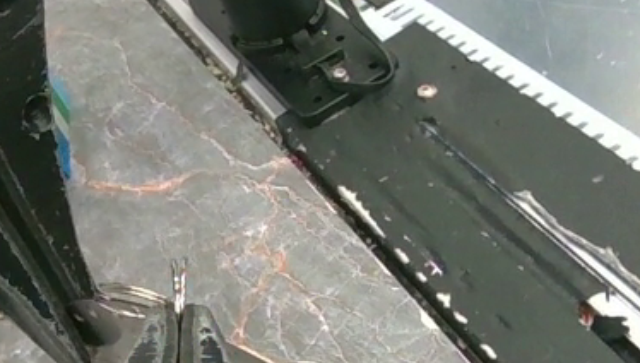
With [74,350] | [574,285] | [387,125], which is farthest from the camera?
[387,125]

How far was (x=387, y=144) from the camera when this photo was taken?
0.431 m

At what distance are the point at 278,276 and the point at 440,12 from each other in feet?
0.700

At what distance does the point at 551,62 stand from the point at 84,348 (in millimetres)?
331

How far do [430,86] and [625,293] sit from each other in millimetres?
165

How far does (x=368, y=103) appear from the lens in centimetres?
45.6

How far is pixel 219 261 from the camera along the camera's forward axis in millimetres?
404

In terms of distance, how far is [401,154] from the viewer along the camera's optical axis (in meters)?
0.423

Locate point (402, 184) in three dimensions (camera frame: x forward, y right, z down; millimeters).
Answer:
(409, 42, 2)

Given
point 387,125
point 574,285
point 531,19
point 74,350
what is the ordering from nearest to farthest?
1. point 74,350
2. point 574,285
3. point 387,125
4. point 531,19

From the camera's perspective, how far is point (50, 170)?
0.560 feet

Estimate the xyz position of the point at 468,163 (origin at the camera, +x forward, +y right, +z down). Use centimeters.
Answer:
(40.5, 7.4, -0.9)

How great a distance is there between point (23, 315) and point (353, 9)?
34.6 cm

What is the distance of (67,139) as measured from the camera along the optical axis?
1.657ft

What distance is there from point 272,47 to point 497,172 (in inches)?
6.92

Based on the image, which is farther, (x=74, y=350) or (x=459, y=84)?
(x=459, y=84)

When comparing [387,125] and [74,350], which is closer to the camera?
[74,350]

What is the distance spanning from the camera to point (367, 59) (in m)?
0.470

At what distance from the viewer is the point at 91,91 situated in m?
0.548

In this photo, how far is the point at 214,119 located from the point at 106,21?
0.188 m

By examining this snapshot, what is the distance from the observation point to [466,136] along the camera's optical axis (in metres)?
0.417

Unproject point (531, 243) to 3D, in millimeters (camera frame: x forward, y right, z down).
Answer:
(365, 96, 30)

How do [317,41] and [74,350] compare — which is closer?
[74,350]
